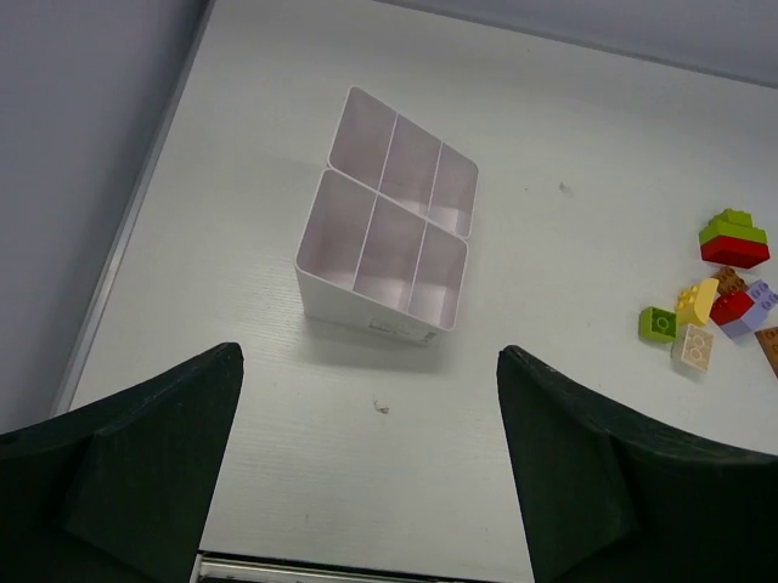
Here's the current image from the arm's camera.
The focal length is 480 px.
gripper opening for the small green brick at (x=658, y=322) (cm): 3.9
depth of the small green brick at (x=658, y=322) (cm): 52.3
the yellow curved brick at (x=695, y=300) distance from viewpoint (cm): 51.9
